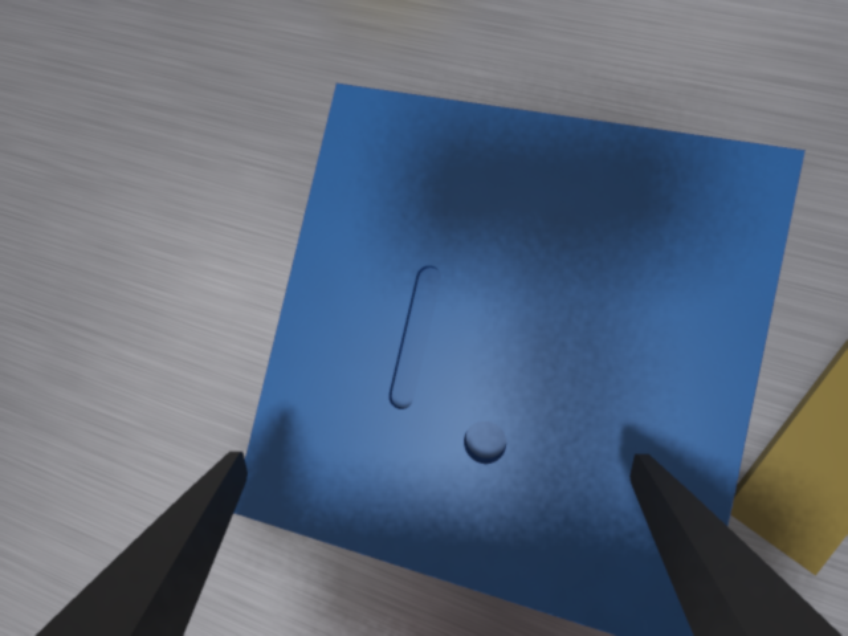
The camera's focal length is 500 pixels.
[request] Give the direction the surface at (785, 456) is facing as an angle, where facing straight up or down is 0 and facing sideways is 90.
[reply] 0°
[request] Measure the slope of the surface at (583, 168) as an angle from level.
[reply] 0°
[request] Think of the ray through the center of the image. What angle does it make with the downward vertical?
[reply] 10°
